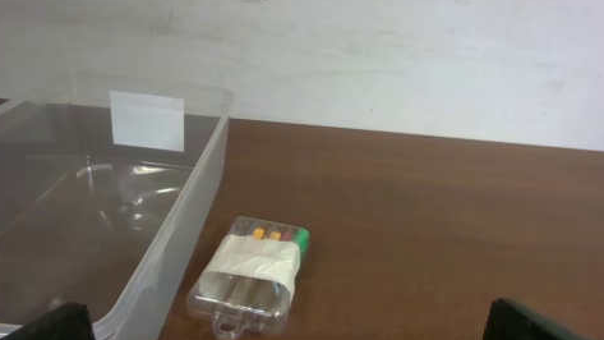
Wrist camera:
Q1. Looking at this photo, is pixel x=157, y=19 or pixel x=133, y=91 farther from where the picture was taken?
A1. pixel x=157, y=19

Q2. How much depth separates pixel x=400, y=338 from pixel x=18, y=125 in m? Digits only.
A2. 0.071

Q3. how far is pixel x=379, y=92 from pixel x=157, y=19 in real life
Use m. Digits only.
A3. 0.330

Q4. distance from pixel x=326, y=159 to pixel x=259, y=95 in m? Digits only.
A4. 0.152

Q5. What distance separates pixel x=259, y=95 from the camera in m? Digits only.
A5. 0.616

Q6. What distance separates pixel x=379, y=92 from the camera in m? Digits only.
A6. 0.618

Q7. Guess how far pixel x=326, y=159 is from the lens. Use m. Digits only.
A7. 0.547

